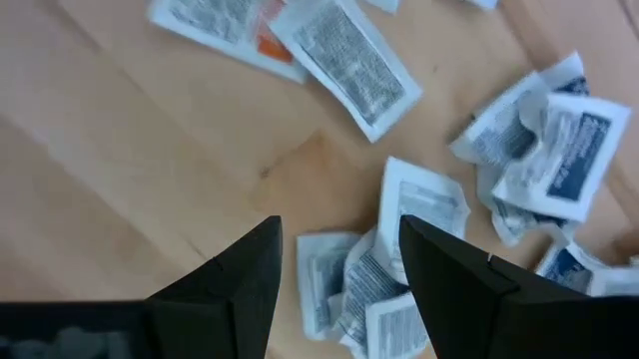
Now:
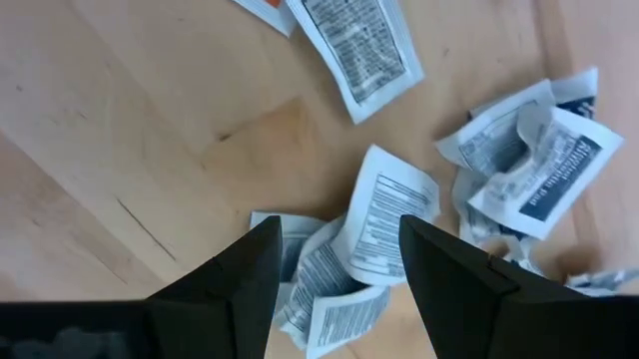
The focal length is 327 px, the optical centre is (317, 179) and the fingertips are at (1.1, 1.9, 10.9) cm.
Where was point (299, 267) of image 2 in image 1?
[346, 279]
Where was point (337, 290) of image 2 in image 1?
[386, 297]
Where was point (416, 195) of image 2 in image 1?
[442, 197]
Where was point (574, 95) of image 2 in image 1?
[564, 78]
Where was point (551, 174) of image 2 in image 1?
[566, 154]
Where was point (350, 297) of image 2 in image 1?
[399, 302]
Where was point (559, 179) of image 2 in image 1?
[576, 157]
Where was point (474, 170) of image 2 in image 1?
[490, 163]
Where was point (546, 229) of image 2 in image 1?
[583, 210]
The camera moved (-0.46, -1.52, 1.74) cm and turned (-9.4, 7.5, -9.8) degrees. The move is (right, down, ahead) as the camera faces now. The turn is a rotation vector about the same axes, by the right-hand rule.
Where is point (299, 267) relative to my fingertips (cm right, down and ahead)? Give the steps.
Match in image 1: (346, 279)
Lens distortion: small
Corrected for the turn = (346, 279) rotated by (9.4, -7.5, 9.8) degrees = (291, 223)
Disparity in y = 223 − 267 = -44 px
Pixels from centre = 223 − 179 = 44 px
Depth = (focal length × move down − pixels from centre × move ahead) ÷ disparity = (327 × (-1.52) − 44 × 1.74) ÷ (-44) = (-497.04 − 76.56) ÷ (-44) = -573.6 ÷ (-44) = 13.0 cm
Right of the camera = (x − centre x) × depth ÷ focal length = (299 − 317) × 13.0 ÷ 327 = -0.7 cm
Down from the camera = (y − centre y) × depth ÷ focal length = (267 − 179) × 13.0 ÷ 327 = 3.5 cm
From the fingertips = (right, down, depth) − fingertips = (-0.7, 3.5, 13.0) − (1.1, 1.9, 10.9) = (-1.8, 1.6, 2.1) cm
Would the fingertips close on that exact spot? no
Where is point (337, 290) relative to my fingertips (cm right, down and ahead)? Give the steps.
Match in image 1: (386, 297)
Lens distortion: small
Corrected for the turn = (386, 297) rotated by (9.4, -7.5, 9.8) degrees = (325, 244)
Disparity in y = 244 − 290 = -46 px
Pixels from centre = 244 − 179 = 65 px
Depth = (focal length × move down − pixels from centre × move ahead) ÷ disparity = (327 × (-1.52) − 65 × 1.74) ÷ (-46) = (-497.04 − 113.1) ÷ (-46) = -610.14 ÷ (-46) = 13.3 cm
Right of the camera = (x − centre x) × depth ÷ focal length = (337 − 317) × 13.3 ÷ 327 = 0.8 cm
Down from the camera = (y − centre y) × depth ÷ focal length = (290 − 179) × 13.3 ÷ 327 = 4.5 cm
From the fingertips = (right, down, depth) − fingertips = (0.8, 4.5, 13.3) − (1.1, 1.9, 10.9) = (-0.3, 2.6, 2.4) cm
Would the fingertips close on that exact spot? no
